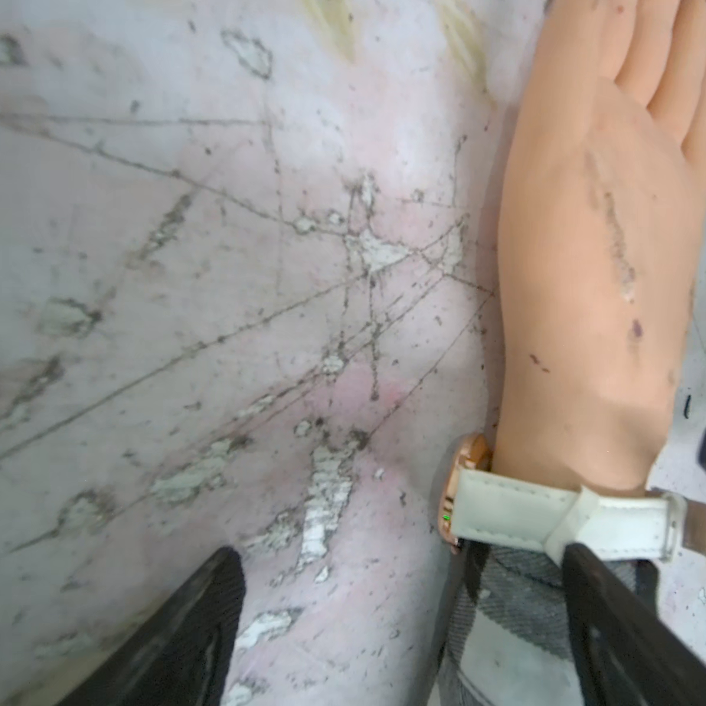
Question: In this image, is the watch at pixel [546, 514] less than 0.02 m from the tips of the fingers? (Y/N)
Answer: N

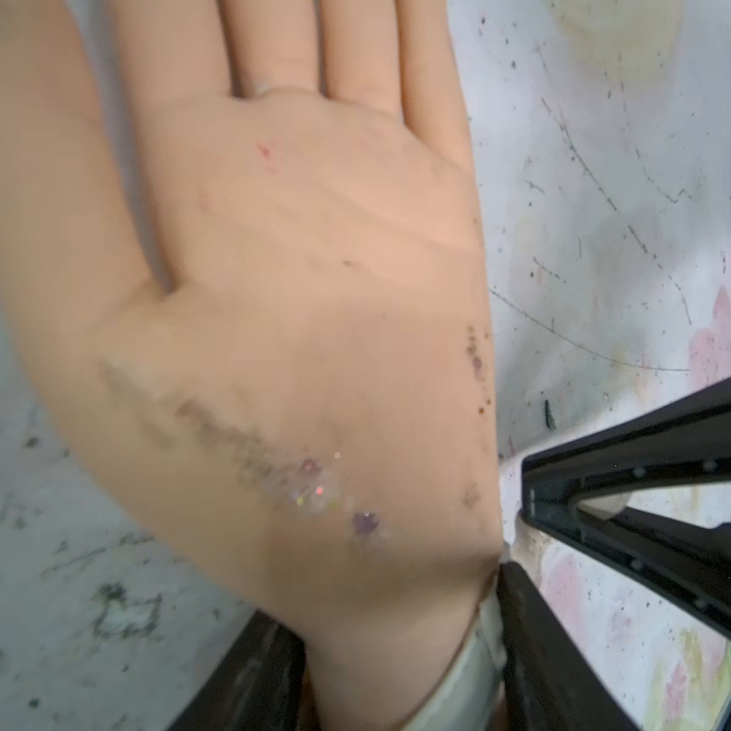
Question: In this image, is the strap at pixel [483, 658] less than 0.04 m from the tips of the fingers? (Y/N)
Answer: Y

